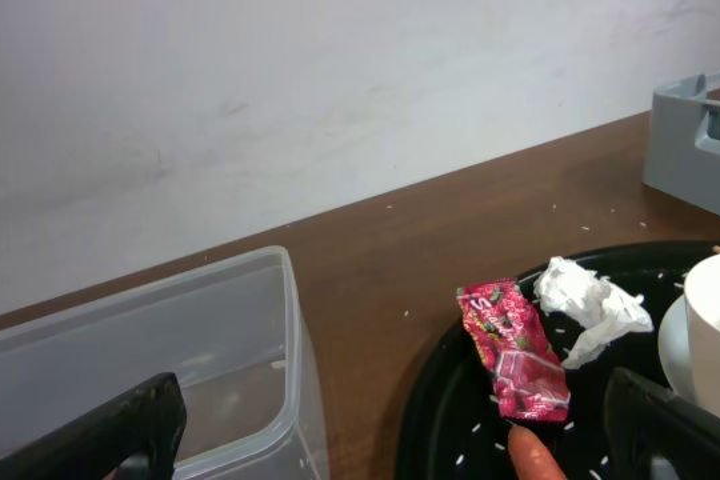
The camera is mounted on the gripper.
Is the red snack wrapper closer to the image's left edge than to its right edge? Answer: no
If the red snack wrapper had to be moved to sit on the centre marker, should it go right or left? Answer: left
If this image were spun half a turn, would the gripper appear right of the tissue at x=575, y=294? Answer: yes
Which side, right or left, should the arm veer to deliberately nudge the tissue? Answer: right
